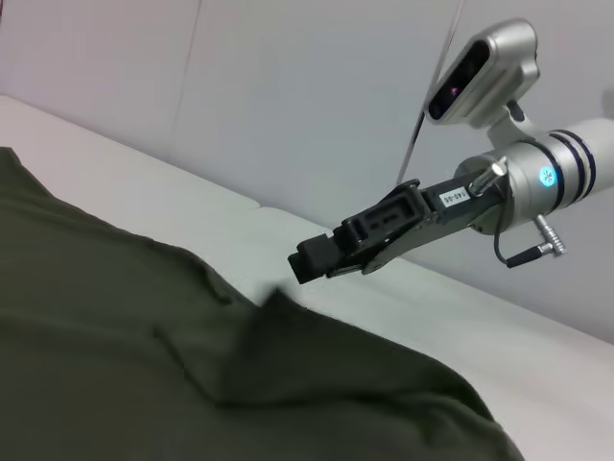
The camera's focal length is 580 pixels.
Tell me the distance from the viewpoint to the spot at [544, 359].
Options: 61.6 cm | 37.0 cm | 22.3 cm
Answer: 61.6 cm
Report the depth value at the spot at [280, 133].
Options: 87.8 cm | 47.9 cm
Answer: 87.8 cm
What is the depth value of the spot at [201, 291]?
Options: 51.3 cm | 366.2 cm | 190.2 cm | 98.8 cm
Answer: 51.3 cm
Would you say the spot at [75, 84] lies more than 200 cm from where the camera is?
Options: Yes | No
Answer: No
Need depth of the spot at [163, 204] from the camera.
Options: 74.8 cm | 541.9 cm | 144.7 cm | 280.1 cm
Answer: 74.8 cm
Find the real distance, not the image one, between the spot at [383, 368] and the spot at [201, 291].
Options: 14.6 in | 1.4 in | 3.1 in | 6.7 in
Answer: 6.7 in
